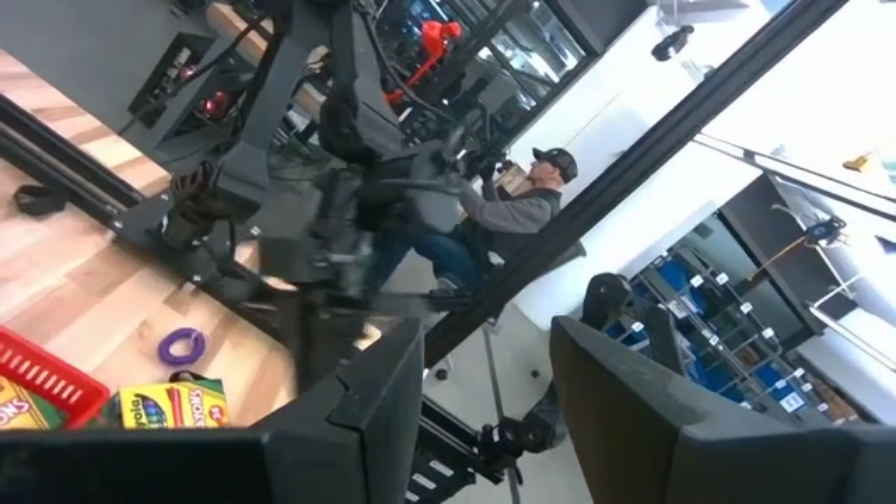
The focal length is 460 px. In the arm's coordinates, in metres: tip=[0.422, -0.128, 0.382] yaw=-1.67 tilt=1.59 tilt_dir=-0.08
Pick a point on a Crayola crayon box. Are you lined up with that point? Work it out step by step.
Crayola crayon box: pixel (185, 405)
Spot straight below the gripper: below the image
Error right in the image ≈ -0.038 m
Error up in the image ≈ 0.274 m
Image right, in the arm's axes = (cos(yaw), sin(yaw)) = (cos(-1.67), sin(-1.67)) = (-0.099, -0.995)
Image up, in the arm's axes = (-sin(yaw), cos(yaw)) = (0.995, -0.099)
Move = error right × image right + error up × image up = -0.038 × (-0.099, -0.995) + 0.274 × (0.995, -0.099) = (0.276, 0.011) m
Target = tip + move = (0.422, -0.128) + (0.276, 0.011) = (0.698, -0.117) m
Distance to move = √(0.276² + 0.011²) = 0.276 m
Lined up (within 0.02 m)? 0.276 ≥ 0.02, so no
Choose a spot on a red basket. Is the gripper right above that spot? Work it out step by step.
Red basket: pixel (32, 368)
Spot straight below the gripper: below the image
Error right in the image ≈ -0.143 m
Error up in the image ≈ 0.205 m
Image right, in the arm's axes = (cos(yaw), sin(yaw)) = (cos(-1.67), sin(-1.67)) = (-0.099, -0.995)
Image up, in the arm's axes = (-sin(yaw), cos(yaw)) = (0.995, -0.099)
Move = error right × image right + error up × image up = -0.143 × (-0.099, -0.995) + 0.205 × (0.995, -0.099) = (0.218, 0.122) m
Target = tip + move = (0.422, -0.128) + (0.218, 0.122) = (0.640, -0.006) m
Distance to move = √(0.218² + 0.122²) = 0.250 m
Lined up (within 0.02 m)? 0.250 ≥ 0.02, so no
